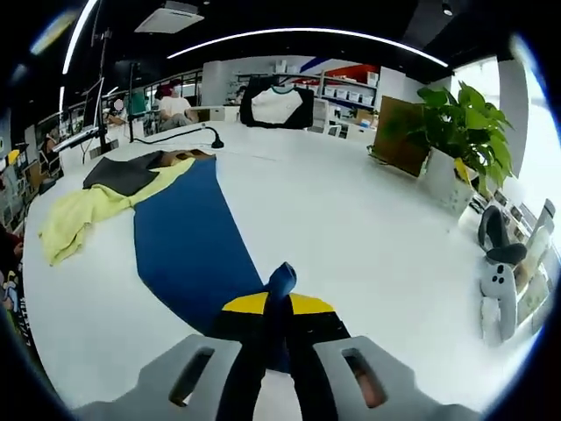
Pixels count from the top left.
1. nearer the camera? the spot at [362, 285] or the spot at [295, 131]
The spot at [362, 285].
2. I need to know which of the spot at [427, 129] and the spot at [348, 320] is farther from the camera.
The spot at [427, 129].
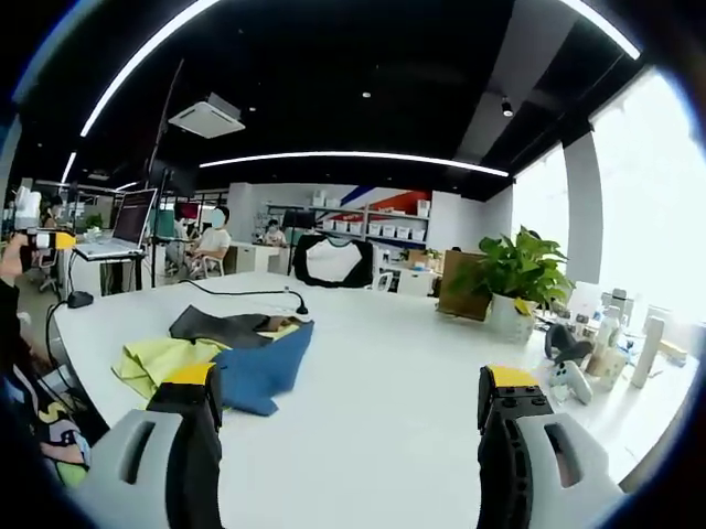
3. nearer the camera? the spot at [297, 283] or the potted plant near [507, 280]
The potted plant near [507, 280].
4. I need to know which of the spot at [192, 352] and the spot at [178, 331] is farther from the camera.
The spot at [178, 331].
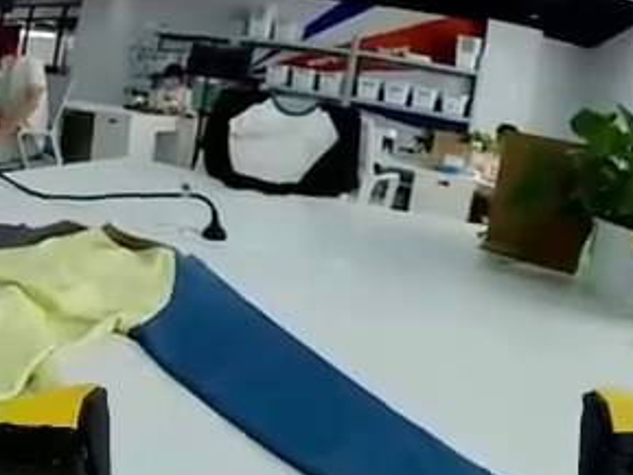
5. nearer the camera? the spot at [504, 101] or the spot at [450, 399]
The spot at [450, 399].
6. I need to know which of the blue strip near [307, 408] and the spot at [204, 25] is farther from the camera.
The spot at [204, 25].
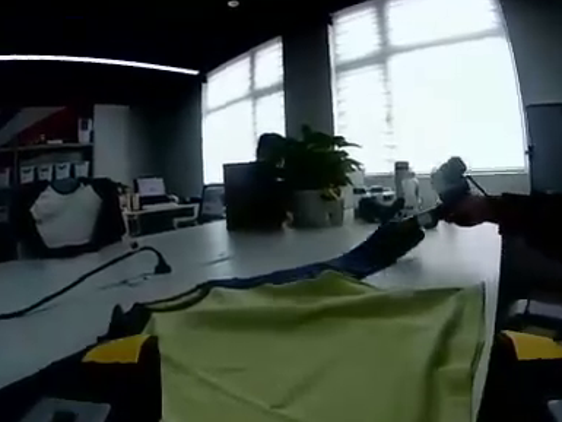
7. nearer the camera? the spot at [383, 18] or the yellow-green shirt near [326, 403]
The yellow-green shirt near [326, 403].
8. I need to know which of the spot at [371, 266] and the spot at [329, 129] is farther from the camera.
The spot at [329, 129].
